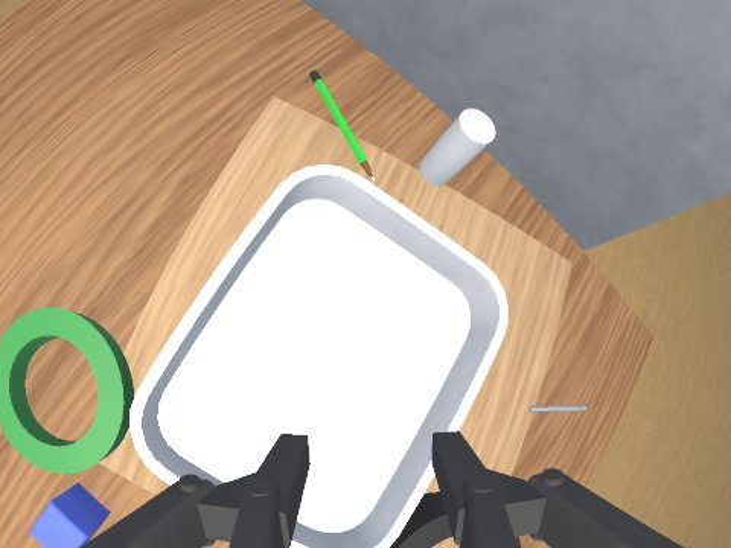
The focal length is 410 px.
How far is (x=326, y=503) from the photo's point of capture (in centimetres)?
26.1

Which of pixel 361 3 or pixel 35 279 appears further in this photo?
pixel 361 3

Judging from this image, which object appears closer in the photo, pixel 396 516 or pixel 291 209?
pixel 396 516

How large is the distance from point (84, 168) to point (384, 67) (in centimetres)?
28.8

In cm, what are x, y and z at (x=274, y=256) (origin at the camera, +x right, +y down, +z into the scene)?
(-6.6, -1.3, 29.1)

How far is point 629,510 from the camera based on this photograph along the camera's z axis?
139.1 centimetres

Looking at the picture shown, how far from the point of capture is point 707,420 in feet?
5.434

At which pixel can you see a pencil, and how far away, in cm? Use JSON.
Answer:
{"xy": [341, 122], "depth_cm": 32.5}

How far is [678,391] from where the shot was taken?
5.292ft

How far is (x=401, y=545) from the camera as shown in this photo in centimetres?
22.5

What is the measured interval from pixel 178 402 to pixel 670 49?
2.053 ft

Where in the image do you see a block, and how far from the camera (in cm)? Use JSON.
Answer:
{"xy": [69, 519], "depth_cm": 17.2}

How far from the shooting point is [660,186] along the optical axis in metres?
0.497

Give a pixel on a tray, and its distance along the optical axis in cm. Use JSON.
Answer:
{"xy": [326, 356], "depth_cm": 28.6}

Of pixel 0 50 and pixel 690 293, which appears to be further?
pixel 690 293

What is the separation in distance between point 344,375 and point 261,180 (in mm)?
162

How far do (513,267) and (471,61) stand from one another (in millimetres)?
406

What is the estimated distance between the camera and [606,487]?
138.0cm

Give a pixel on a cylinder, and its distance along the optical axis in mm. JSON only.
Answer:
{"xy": [457, 146], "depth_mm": 285}

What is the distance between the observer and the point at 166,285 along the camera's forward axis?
0.269 meters

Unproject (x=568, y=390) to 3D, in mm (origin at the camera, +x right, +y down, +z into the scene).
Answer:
(191, 110, 338)
